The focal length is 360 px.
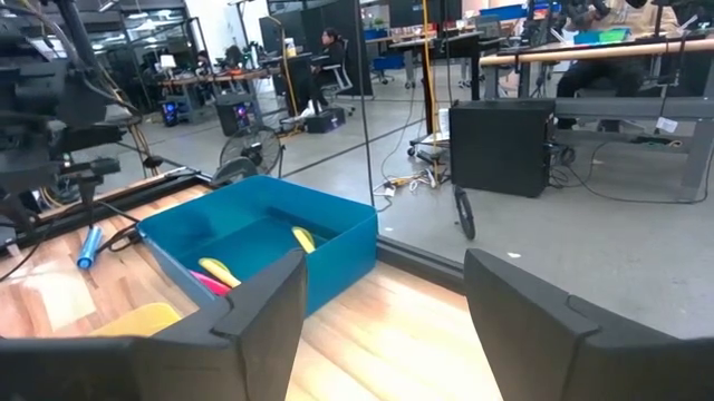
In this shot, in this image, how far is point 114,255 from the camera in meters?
0.52

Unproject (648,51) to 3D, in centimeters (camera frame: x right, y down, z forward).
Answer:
(136.1, -70.1, 165.2)

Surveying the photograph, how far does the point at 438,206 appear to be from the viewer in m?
2.42

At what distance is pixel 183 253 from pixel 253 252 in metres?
0.10

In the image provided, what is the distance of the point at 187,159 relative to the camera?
439.5cm

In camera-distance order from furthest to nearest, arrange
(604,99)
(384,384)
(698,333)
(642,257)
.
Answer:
(604,99) → (642,257) → (698,333) → (384,384)

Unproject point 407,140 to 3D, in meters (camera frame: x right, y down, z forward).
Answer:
(0.574, -0.664, 3.836)

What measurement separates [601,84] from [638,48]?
50.4 centimetres

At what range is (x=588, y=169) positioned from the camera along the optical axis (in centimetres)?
259.8

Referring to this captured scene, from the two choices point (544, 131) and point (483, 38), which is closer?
point (544, 131)

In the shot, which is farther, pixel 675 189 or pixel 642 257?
pixel 675 189

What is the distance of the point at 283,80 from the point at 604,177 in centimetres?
402.4

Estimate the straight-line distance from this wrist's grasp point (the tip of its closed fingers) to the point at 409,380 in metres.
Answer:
0.20

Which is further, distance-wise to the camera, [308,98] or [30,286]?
[308,98]

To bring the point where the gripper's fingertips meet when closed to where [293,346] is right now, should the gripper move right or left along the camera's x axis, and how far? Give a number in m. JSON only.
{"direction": "left", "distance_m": 0.025}

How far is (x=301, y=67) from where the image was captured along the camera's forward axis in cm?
487.2

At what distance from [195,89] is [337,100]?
7.500ft

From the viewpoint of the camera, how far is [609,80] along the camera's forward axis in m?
2.13

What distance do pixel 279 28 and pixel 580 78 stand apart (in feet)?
12.49

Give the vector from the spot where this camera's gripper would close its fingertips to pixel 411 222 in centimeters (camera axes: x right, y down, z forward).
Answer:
(35.3, 9.9, 218.5)

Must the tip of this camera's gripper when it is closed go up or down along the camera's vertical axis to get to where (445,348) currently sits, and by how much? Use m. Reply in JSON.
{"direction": "down", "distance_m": 0.099}

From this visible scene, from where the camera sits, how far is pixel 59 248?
567 millimetres

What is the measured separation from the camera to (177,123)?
19.968ft

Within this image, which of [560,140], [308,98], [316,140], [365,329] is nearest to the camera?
[365,329]

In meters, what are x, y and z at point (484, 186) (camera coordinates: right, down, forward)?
(0.900, -0.117, 2.482)

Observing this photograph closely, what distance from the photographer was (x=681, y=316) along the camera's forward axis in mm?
1355

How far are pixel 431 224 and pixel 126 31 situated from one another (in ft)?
18.65
